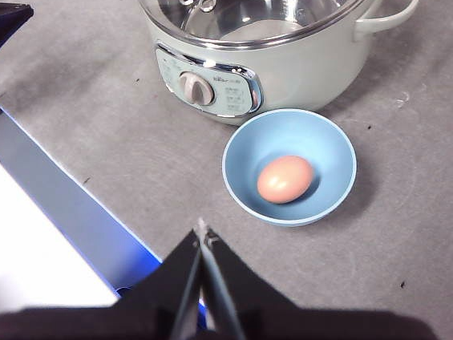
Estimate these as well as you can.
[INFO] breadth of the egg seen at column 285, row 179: 5.7 centimeters.
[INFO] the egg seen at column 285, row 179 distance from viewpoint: 34.1 centimeters.
